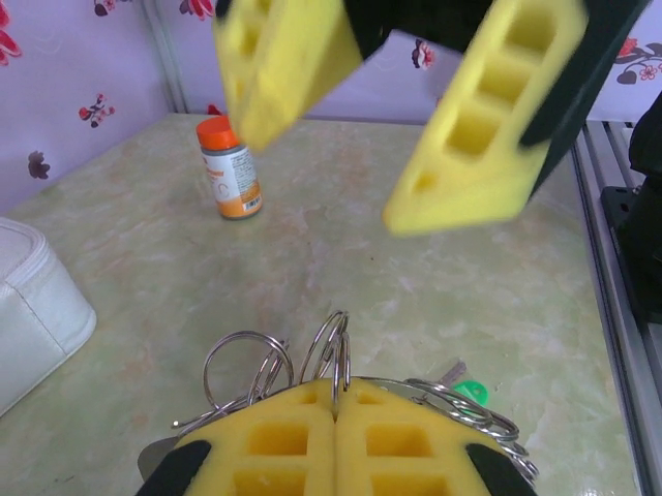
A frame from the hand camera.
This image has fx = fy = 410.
Input: How far in front of the end effector tip, along its axis, is the orange-capped bottle? Use centimetres. Digits only.
Output: 35.3
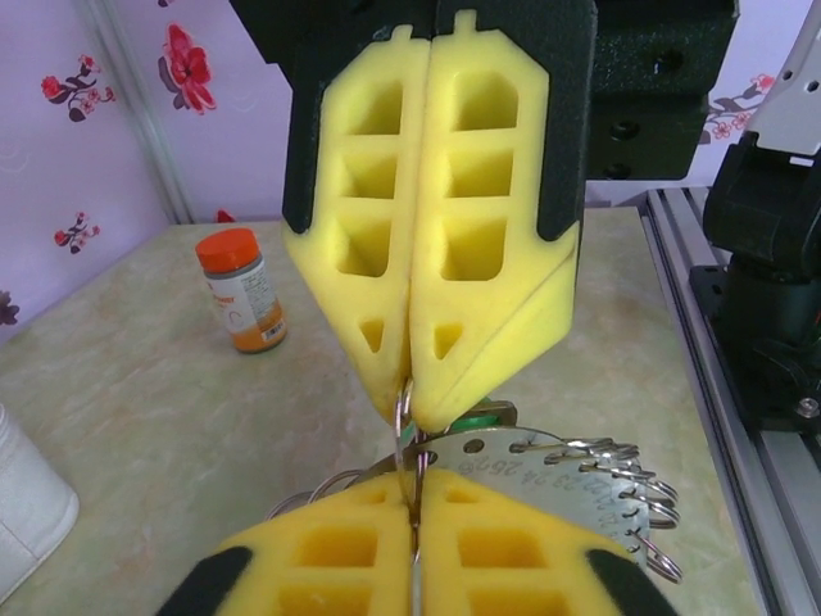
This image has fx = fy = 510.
Input: How far in front of the end effector tip, along its axis, is the bottle near (x=228, y=256)? Use centimetres. Digits only.
Output: 32.3
